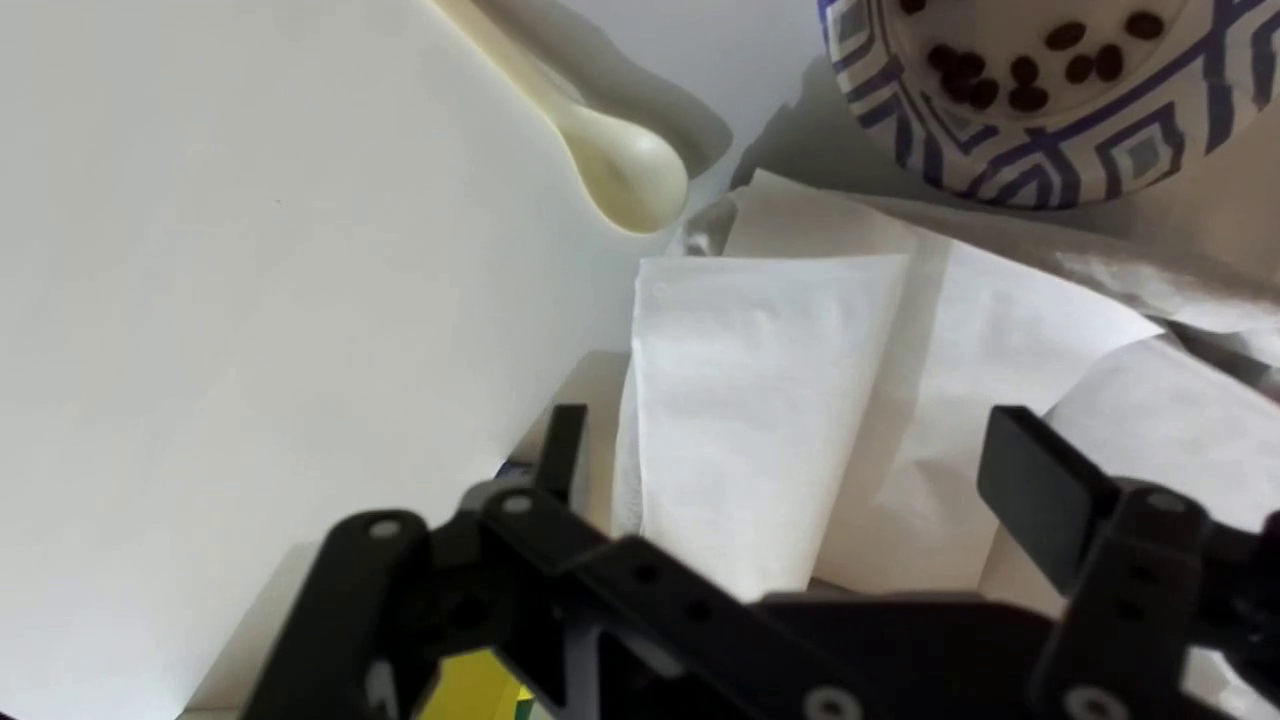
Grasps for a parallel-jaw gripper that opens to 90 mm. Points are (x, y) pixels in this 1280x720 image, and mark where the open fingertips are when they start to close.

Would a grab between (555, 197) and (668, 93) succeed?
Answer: Yes

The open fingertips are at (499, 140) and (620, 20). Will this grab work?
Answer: No

